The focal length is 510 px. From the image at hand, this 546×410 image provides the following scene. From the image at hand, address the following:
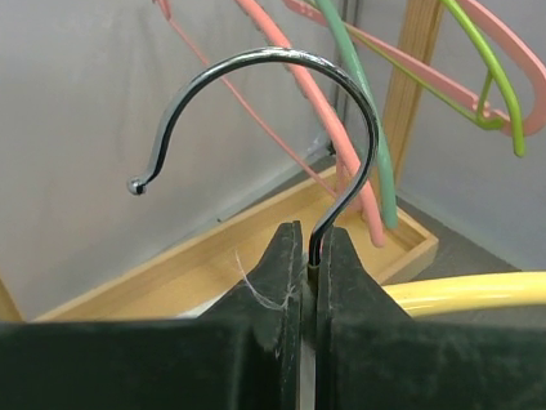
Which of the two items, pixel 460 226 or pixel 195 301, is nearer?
pixel 195 301

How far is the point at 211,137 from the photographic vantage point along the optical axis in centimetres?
79.8

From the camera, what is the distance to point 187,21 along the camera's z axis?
0.65 metres

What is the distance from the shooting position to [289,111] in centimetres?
90.4

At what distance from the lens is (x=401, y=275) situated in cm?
75.2

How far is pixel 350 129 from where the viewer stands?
1013 mm

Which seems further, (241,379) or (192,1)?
(192,1)

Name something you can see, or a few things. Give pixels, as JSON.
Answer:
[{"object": "thin chrome wire hook", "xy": [278, 57]}]

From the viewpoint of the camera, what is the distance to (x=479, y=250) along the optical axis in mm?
826

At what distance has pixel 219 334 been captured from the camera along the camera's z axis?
0.04m

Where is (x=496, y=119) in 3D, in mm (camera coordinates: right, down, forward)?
(204, -78, 441)

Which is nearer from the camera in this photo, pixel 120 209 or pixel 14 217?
pixel 14 217

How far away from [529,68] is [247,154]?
1.795ft

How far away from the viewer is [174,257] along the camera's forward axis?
2.500 feet

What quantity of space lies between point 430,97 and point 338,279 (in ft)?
2.64

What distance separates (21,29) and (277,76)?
1.342ft

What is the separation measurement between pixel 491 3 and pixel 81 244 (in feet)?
2.20

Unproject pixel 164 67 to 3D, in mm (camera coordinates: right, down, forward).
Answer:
(-142, -180, 666)
